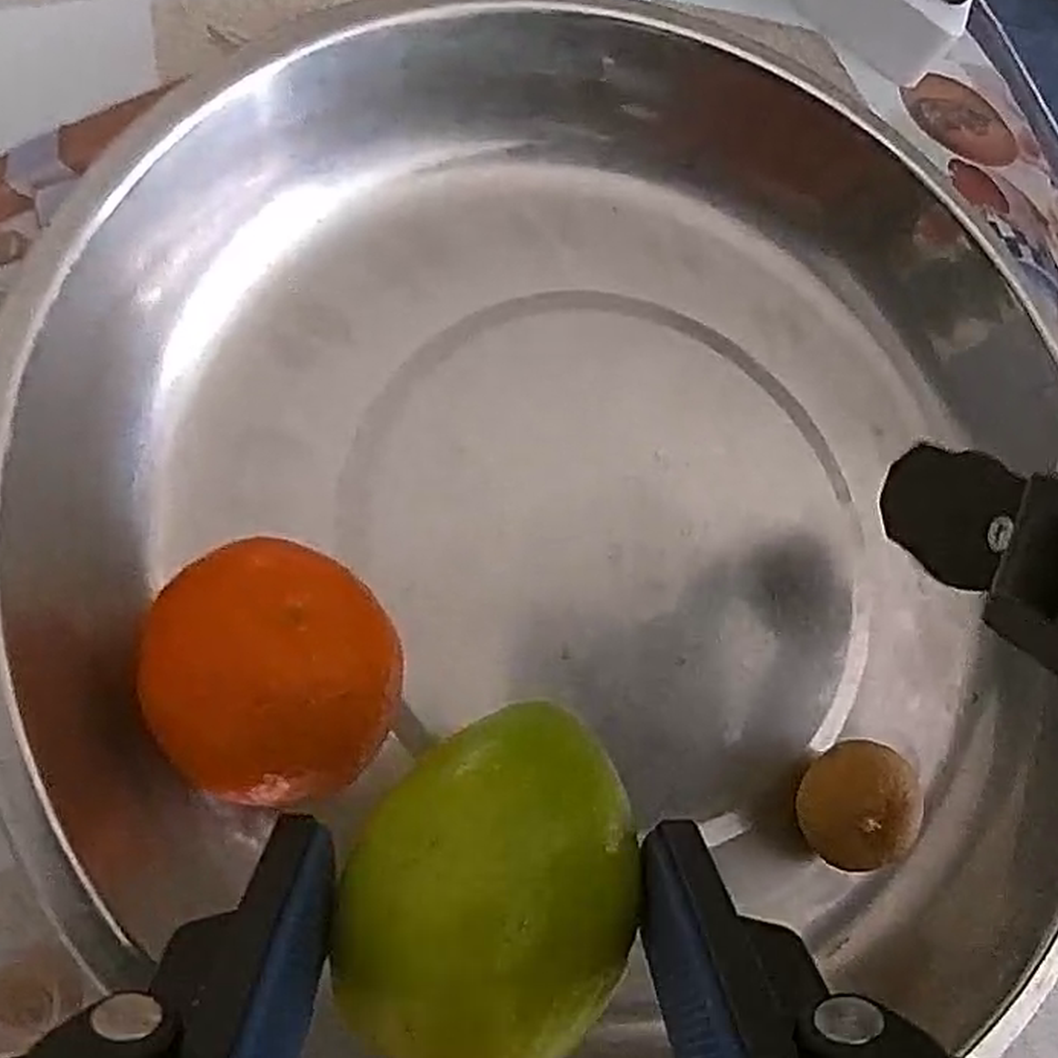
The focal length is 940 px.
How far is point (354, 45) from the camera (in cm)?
15.1
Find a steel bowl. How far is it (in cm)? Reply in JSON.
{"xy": [539, 307], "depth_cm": 18.3}
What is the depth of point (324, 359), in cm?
16.7
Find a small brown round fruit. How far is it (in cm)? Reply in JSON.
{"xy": [861, 803], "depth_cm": 15.8}
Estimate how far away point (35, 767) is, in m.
0.113
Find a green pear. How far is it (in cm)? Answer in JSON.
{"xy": [489, 887], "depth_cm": 10.3}
